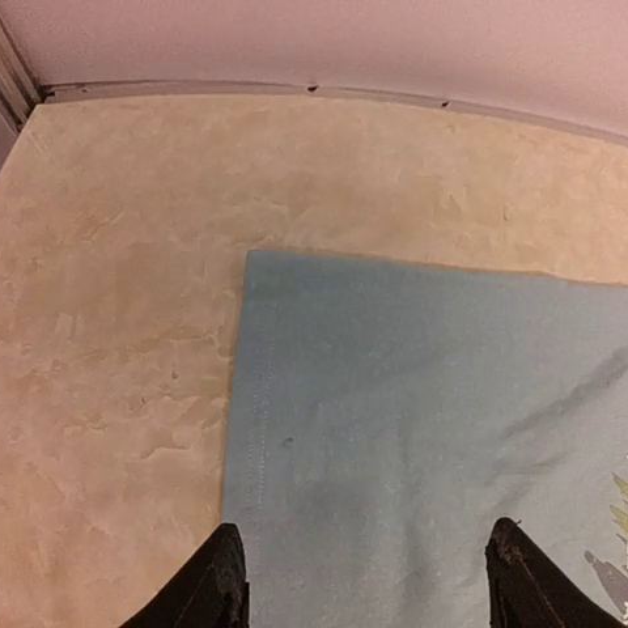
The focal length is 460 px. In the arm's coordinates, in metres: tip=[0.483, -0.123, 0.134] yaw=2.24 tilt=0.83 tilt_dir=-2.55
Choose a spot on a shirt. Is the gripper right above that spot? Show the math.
Shirt: at (463, 419)
Going straight down, the gripper lands at: (345, 513)
Gap right in the picture ≈ 0.064 m
Gap up in the picture ≈ 0.047 m
Picture right, in the arm's axes = (cos(yaw), sin(yaw)) = (cos(2.24), sin(2.24)) = (-0.620, 0.784)
Picture up, in the arm's axes = (-sin(yaw), cos(yaw)) = (-0.784, -0.620)
Move = gap right * picture right + gap up * picture up = 0.064 * (-0.620, 0.784) + 0.047 * (-0.784, -0.620) = (-0.077, 0.021) m
Goal = tip + move = (0.483, -0.123) + (-0.077, 0.021) = (0.406, -0.102) m
Distance to move = sqrt((-0.077)^2 + 0.021^2) = 0.080 m
Lined up (within 0.02 m)? 0.080 >= 0.02, so no
